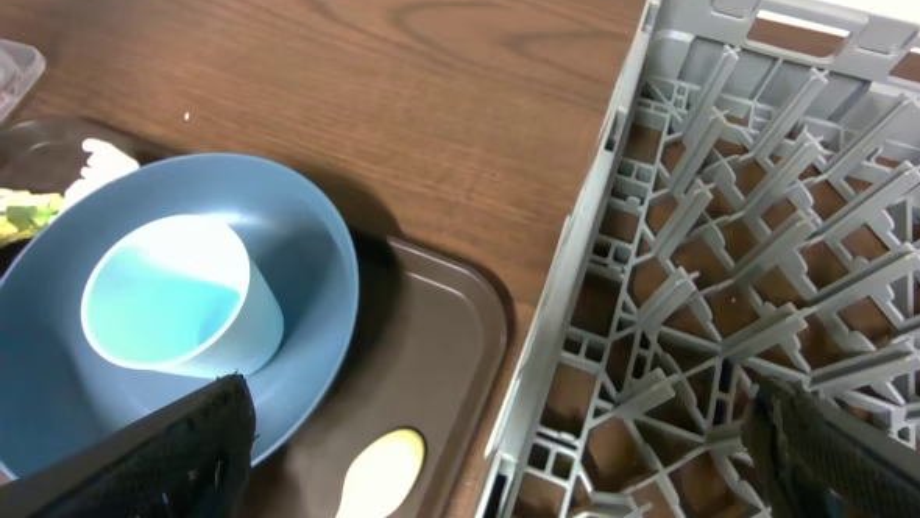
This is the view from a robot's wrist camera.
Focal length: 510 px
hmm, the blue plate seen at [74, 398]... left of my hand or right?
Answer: Left
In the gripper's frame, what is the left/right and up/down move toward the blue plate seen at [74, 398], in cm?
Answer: Left: 24.0 centimetres and down: 13.2 centimetres
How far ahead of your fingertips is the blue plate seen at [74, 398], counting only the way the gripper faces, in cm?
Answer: 14.8 centimetres
